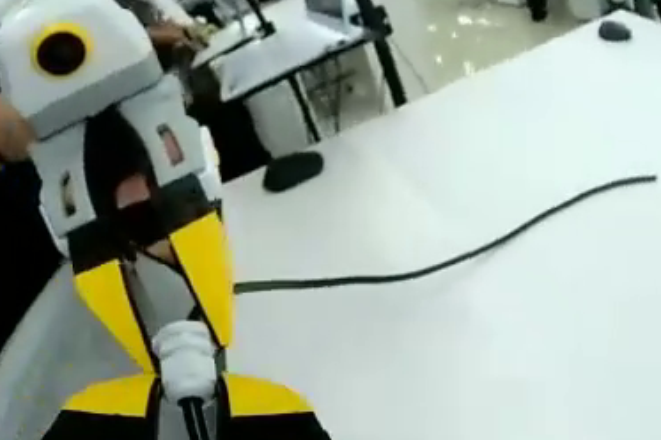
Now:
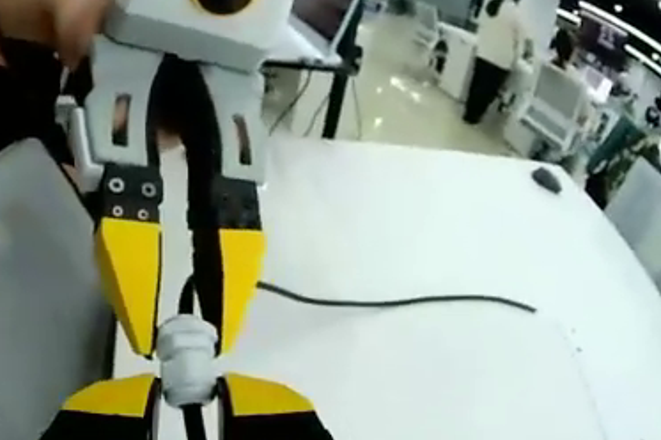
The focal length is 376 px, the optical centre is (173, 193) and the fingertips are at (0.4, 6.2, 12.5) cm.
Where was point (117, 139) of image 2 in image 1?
[71, 210]
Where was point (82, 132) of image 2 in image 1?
[46, 220]
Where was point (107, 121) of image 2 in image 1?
[58, 201]
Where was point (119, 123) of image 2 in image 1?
[69, 196]
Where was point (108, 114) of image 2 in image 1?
[58, 195]
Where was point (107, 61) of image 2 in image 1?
[44, 156]
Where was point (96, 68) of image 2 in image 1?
[38, 167]
